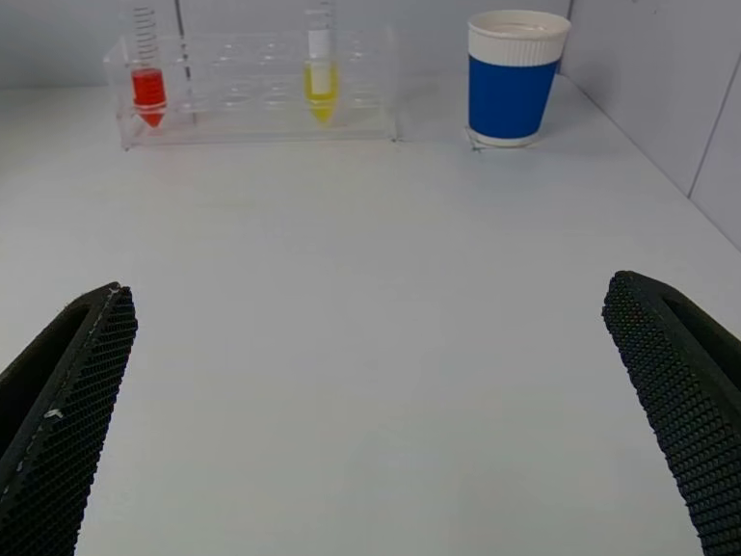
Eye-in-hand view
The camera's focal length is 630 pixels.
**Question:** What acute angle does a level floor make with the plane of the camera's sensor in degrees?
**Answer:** 55 deg

